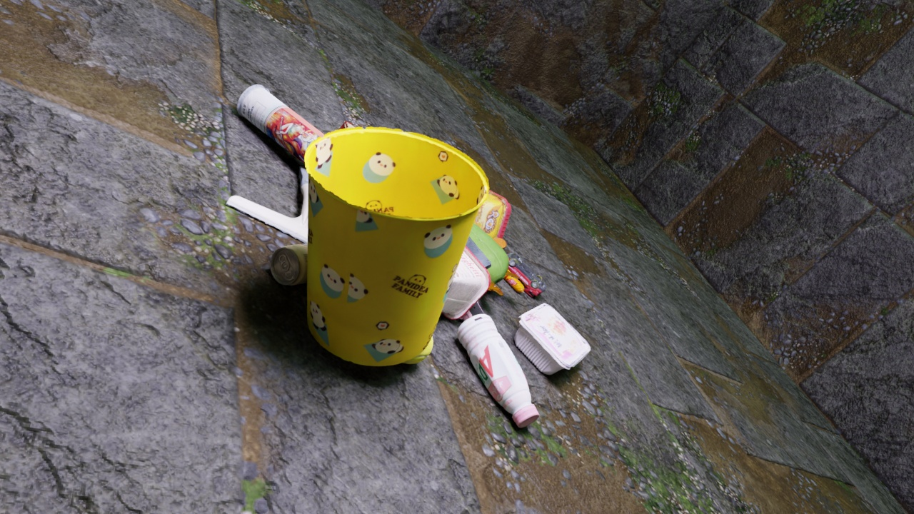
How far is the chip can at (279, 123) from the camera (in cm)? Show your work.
Edge pixels: (242, 92), (309, 144)
Actual span across the line of sight ≈ 16.1 cm
Span in the image = √((309 - 242)² + (144 - 92)²) = 85 px
Focal length ≈ 660 px
Depth = focal length × actual span / span in the image = 660 × 16.1 / 85 = 125.0 cm
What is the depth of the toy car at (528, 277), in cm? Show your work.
Edge pixels: (507, 253), (544, 290)
Actual span across the line of sight ≈ 12.0 cm
Span in the image = √((544 - 507)² + (290 - 253)²) = 52 px
Depth = focal length × actual span / span in the image = 660 × 12.0 / 52 = 152.3 cm
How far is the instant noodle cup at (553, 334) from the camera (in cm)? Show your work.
Edge pixels: (522, 313), (574, 366)
Actual span across the line of sight ≈ 14.8 cm
Span in the image = √((574 - 522)² + (366 - 313)²) = 74 px
Depth = focal length × actual span / span in the image = 660 × 14.8 / 74 = 132.0 cm
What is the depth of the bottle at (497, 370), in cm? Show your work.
Edge pixels: (467, 318), (530, 423)
Actual span across the line of sight ≈ 20.5 cm
Span in the image = √((530 - 467)² + (423 - 318)²) = 122 px
Depth = focal length × actual span / span in the image = 660 × 20.5 / 122 = 110.9 cm
